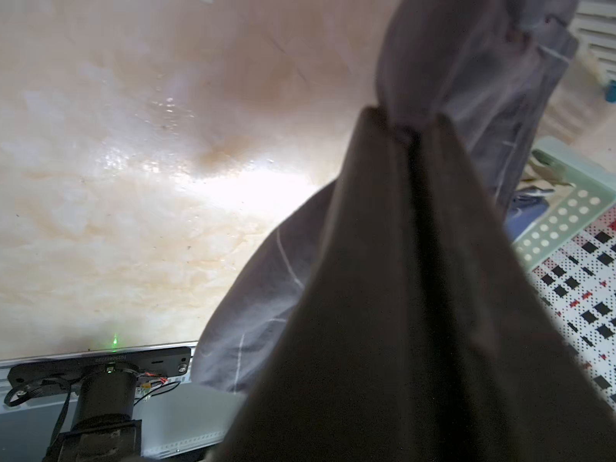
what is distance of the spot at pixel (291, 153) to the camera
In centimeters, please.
Approximately 26.3 cm.
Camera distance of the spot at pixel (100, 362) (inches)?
Approximately 10.7 in.
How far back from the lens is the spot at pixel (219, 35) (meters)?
Approximately 0.190 m.
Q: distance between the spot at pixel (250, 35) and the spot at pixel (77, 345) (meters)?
Approximately 0.285 m.
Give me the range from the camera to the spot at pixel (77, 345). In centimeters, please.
Approximately 21.8 cm.
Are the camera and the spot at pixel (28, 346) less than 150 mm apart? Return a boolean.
False
